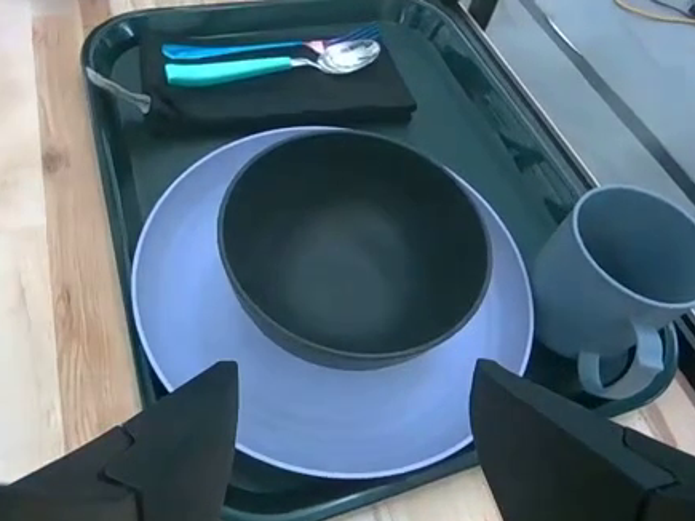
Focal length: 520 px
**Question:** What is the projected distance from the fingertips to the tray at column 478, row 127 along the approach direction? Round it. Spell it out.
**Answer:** Thirty-nine centimetres.

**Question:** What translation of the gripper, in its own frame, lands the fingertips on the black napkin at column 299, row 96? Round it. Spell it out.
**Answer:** Two centimetres to the left; six centimetres up; thirty-nine centimetres forward.

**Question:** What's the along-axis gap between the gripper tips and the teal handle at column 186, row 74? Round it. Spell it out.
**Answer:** Thirty-eight centimetres.

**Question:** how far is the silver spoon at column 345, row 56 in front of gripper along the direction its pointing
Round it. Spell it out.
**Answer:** Forty-three centimetres.

